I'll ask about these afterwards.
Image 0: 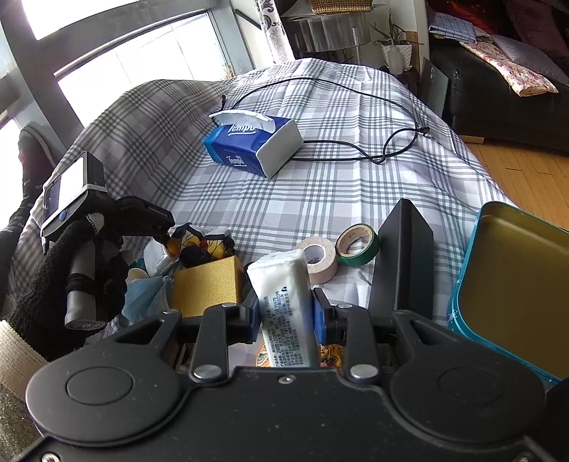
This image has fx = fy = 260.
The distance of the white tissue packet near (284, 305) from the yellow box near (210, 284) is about 7.3 inches.
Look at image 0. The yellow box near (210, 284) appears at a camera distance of 11.0 inches.
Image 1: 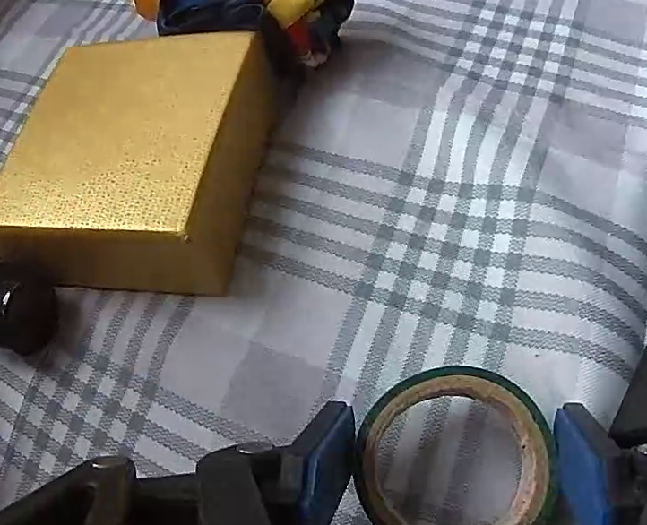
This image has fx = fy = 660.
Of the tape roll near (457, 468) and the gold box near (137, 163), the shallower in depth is the tape roll.
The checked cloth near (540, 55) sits 9.2 inches from the camera.
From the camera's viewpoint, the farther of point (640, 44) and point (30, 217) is point (640, 44).
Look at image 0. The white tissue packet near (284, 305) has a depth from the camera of 4.6 inches.
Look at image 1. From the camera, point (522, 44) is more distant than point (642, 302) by 2.4 inches.
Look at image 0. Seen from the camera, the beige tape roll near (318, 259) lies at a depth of 11.6 inches.
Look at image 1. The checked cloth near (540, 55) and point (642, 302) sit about 4.2 inches from each other.
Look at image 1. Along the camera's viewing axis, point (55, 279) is 8.6 inches out.
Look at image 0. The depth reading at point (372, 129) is 17.5 inches.
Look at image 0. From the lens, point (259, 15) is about 31.7 inches away.
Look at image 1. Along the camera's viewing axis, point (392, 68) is 9.3 inches out.
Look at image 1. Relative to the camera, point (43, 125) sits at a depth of 8.5 inches.
